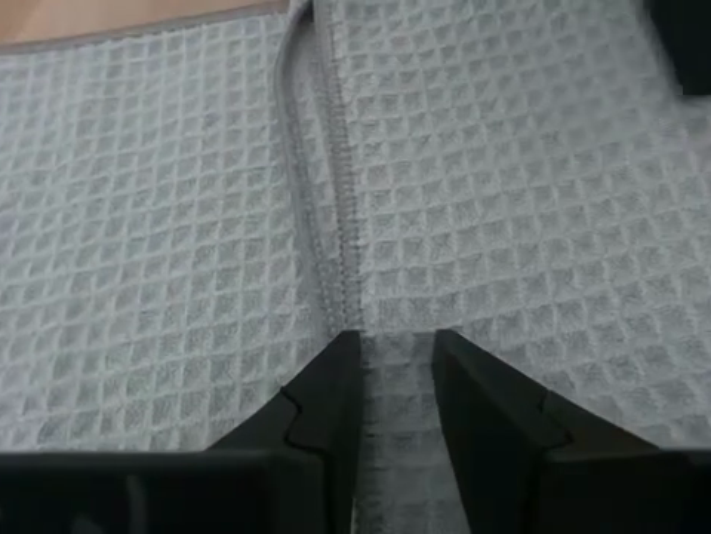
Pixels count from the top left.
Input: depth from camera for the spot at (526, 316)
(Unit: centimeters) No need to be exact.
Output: It's about 11cm away.
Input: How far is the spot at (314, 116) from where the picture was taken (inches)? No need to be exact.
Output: Looks like 6in.
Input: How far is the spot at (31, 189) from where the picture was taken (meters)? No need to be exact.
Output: It's roughly 0.14m from the lens.
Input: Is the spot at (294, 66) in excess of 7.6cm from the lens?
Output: Yep.
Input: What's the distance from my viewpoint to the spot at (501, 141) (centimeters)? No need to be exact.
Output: Looks like 13cm.
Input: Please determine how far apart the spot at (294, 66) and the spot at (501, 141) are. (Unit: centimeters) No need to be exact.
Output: ~7cm
